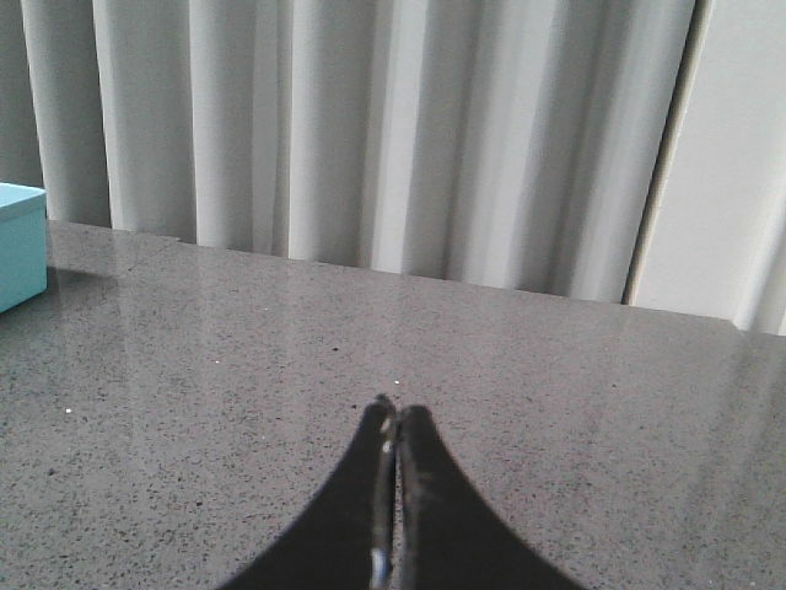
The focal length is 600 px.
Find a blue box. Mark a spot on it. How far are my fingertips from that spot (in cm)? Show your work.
Where the fingertips would meet: at (401, 445), depth ≈ 11.7 cm
Blue box: at (22, 203), depth ≈ 55.0 cm
Ahead = object depth - fingertip depth = 55.0 - 11.7 = 43.3 cm
Right of the fingertips ≈ -34.0 cm
Down from the fingertips ≈ -10.3 cm
Total distance = √(ahead² + right² + down²) = √(43.3² + (-34.0)² + (-10.3)²) = 56.0 cm
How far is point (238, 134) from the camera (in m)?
0.74
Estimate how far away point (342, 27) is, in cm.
67.3
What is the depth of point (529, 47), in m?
0.65
